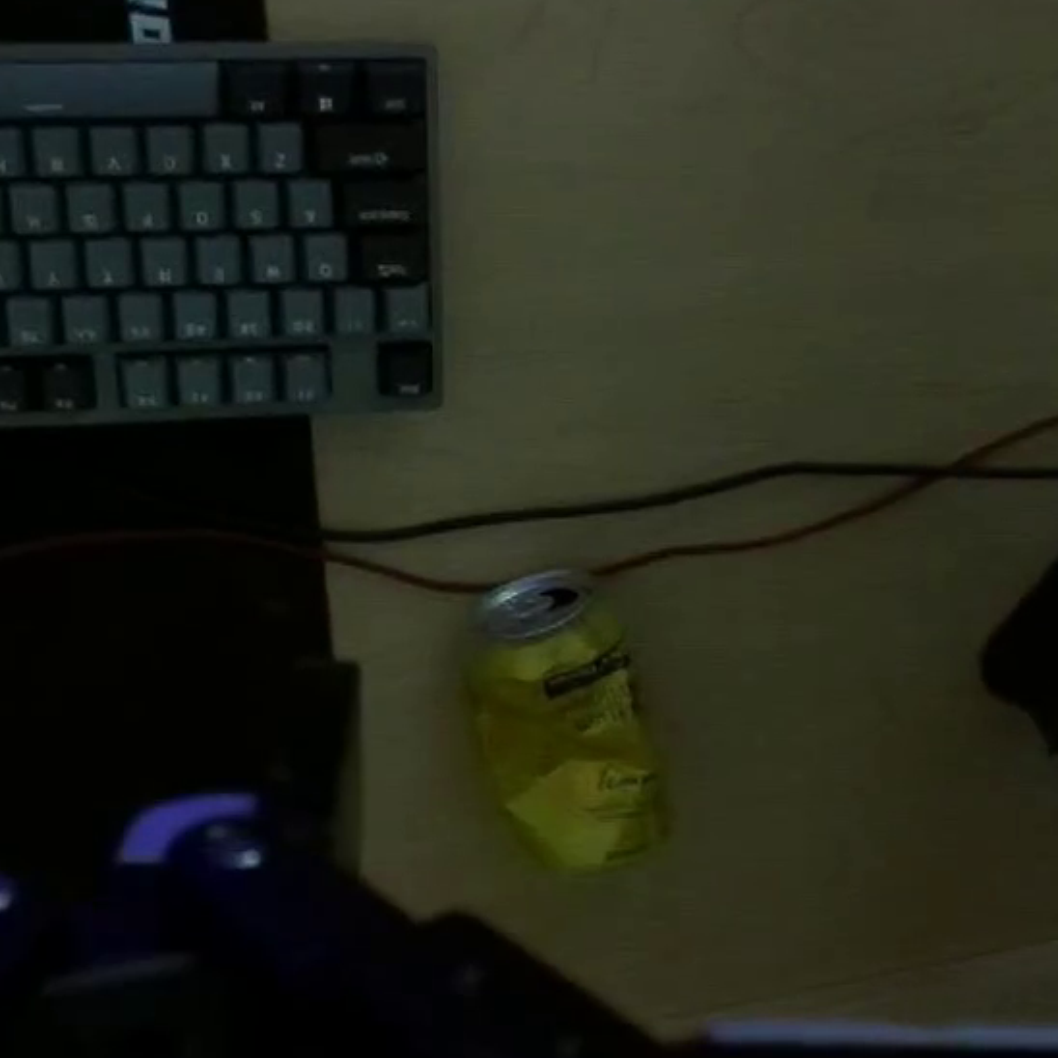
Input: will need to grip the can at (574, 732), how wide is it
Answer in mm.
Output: Around 71 millimeters, I'd say.
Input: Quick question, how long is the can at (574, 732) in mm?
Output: Roughly 126 millimeters at its longest.
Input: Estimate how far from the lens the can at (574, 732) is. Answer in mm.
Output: About 570 millimeters.
